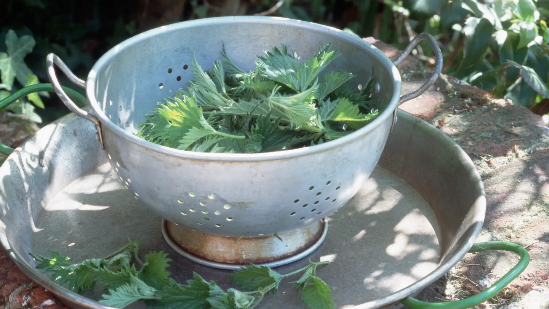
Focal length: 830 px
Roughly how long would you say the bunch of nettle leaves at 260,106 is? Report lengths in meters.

0.184 meters

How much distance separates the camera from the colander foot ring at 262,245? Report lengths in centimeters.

67.3 centimeters

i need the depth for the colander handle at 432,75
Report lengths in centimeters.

65.8 centimeters

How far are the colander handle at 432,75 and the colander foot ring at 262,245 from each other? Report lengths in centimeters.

19.4 centimeters

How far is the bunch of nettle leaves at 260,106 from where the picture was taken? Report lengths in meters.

0.635 meters

